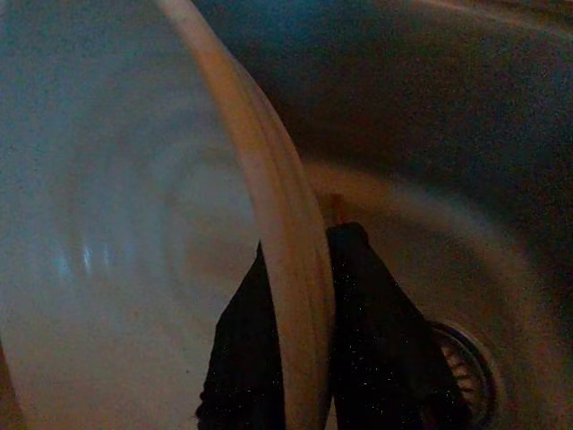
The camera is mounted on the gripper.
### Check whether the distance from the camera to the surface at (x=9, y=126) is below 10 inches.
(A) No (B) Yes
B

### The surface at (x=394, y=111) and the surface at (x=545, y=81): which of them is farther from the lens?
(A) the surface at (x=545, y=81) (B) the surface at (x=394, y=111)
B

### depth of the surface at (x=295, y=45)
(A) 10.5 inches (B) 20.2 inches
A

### Work out how far the surface at (x=37, y=117) is from the camera's viewpoint.
(A) 17.4 inches (B) 2.7 inches (C) 5.0 inches (D) 9.3 inches
C

### Which has the larger distance to the camera, the surface at (x=71, y=403) or the surface at (x=524, y=230)?
(A) the surface at (x=71, y=403) (B) the surface at (x=524, y=230)
B

### how far away is the surface at (x=71, y=403) from the surface at (x=37, y=117)
(A) 1.6 inches (B) 2.2 inches (C) 4.5 inches (D) 3.2 inches
C

